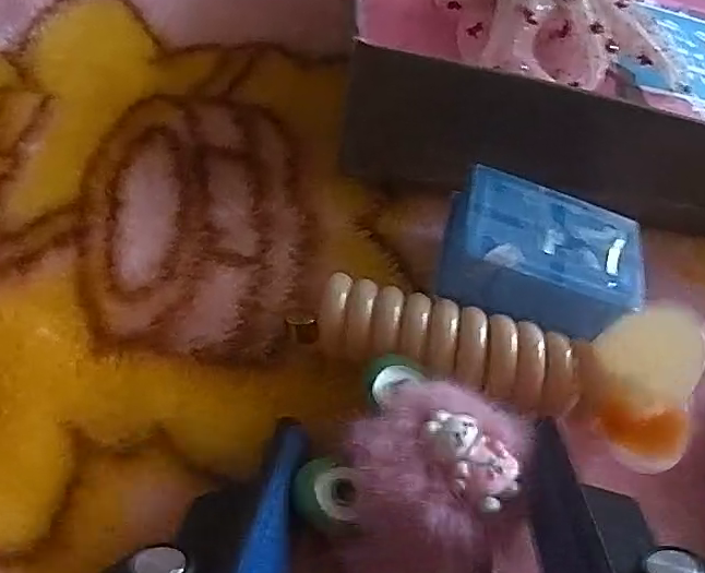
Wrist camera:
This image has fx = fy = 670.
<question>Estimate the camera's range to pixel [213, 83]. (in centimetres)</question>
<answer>19.1 centimetres</answer>
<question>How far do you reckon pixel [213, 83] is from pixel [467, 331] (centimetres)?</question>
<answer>11.6 centimetres</answer>
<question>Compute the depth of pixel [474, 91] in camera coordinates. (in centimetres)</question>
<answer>14.7 centimetres</answer>
